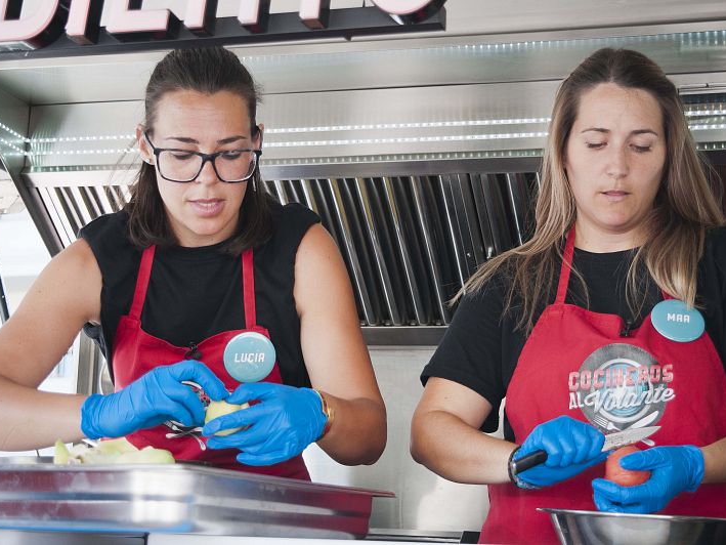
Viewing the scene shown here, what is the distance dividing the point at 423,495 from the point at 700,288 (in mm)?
1511

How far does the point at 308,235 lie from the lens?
6.83ft

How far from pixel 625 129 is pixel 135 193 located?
1160 millimetres

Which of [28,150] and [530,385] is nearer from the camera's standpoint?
[530,385]

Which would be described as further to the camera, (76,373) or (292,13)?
(76,373)

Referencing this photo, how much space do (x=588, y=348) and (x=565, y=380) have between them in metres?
0.08

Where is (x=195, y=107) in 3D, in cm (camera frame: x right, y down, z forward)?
(-37, -36, 194)

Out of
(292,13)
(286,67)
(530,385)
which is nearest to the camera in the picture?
(530,385)

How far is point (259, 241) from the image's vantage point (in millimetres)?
2059

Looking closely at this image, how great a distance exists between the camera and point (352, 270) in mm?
3214

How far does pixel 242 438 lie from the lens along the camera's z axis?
1.48 m

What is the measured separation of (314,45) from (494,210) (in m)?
0.81

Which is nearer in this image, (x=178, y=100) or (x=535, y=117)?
(x=178, y=100)

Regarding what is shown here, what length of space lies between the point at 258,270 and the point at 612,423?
861 millimetres

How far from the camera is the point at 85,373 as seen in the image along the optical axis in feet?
11.1

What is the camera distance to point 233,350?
1.90 meters

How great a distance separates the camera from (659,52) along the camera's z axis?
269 centimetres

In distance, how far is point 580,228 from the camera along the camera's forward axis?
2.00 metres

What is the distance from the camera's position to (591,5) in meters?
2.58

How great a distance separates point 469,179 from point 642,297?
1.18 meters

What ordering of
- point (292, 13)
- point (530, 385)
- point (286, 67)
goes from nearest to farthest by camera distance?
point (530, 385) < point (292, 13) < point (286, 67)

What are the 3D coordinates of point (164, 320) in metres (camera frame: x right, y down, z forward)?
(-0.46, 0.11, 2.05)

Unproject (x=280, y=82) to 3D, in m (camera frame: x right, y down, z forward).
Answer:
(-0.29, -0.67, 3.09)
